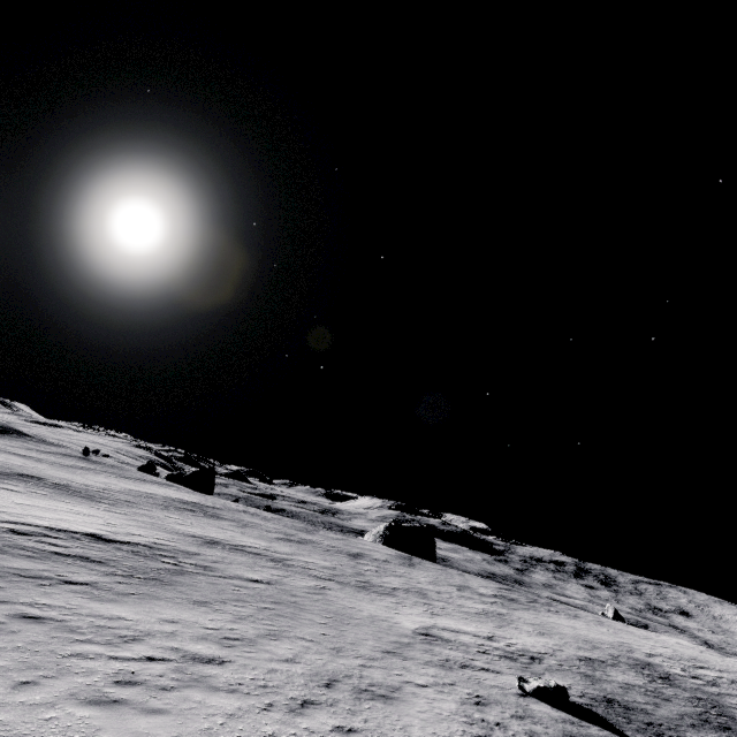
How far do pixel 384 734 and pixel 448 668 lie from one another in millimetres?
6599

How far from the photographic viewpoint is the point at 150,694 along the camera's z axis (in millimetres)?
6277

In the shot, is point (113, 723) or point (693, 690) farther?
point (693, 690)

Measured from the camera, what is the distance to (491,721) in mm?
8977

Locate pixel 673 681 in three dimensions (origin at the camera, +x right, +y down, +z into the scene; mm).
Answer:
(16247, 16677, 19656)

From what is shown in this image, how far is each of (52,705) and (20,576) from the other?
23.3 ft

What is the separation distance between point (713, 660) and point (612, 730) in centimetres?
2828

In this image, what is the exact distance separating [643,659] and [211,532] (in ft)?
102

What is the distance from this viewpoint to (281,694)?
24.6ft

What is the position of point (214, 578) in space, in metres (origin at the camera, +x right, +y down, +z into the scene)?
(-6.63, 9.06, 15.88)

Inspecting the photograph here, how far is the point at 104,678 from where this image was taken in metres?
6.40

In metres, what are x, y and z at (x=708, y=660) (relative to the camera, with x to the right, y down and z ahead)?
(25.37, 21.76, 27.47)

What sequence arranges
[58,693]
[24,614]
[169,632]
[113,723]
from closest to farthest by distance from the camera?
[113,723] < [58,693] < [24,614] < [169,632]

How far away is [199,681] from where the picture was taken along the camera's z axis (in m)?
7.19

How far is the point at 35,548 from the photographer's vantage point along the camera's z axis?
1318cm

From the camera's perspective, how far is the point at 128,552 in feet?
53.8

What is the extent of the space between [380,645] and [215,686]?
7557 millimetres

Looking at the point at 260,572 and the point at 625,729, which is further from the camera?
the point at 260,572

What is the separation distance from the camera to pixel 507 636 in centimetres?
2047

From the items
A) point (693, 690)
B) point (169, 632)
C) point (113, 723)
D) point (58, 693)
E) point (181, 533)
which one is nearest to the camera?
point (113, 723)

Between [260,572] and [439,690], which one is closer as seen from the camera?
[439,690]

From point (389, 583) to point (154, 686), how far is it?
2477 centimetres

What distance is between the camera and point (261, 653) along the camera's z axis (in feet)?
30.9
